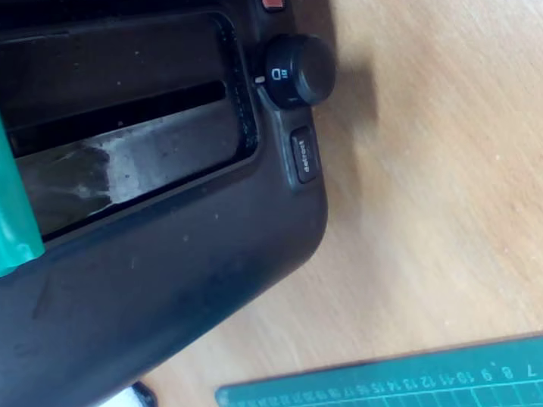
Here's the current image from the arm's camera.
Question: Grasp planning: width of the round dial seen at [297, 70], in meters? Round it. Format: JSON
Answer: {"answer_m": 0.04}

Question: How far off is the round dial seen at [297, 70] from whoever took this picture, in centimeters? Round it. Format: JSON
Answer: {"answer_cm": 28}

